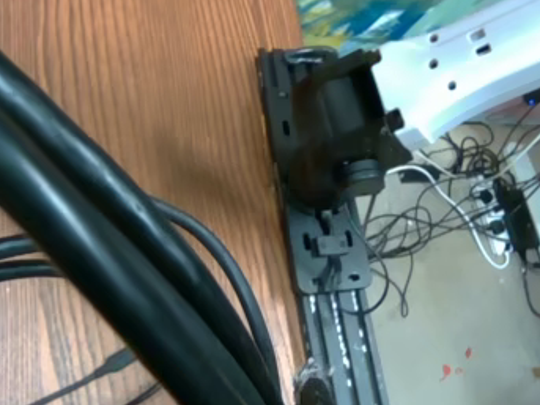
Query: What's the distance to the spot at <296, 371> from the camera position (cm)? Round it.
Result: 43 cm
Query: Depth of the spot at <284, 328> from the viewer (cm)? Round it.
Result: 44 cm
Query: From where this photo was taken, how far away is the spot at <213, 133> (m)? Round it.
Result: 0.49 m
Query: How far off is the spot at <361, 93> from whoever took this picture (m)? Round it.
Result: 0.33 m
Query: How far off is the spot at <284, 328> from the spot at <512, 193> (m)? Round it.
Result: 1.36 m
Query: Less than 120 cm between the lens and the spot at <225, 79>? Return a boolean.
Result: true
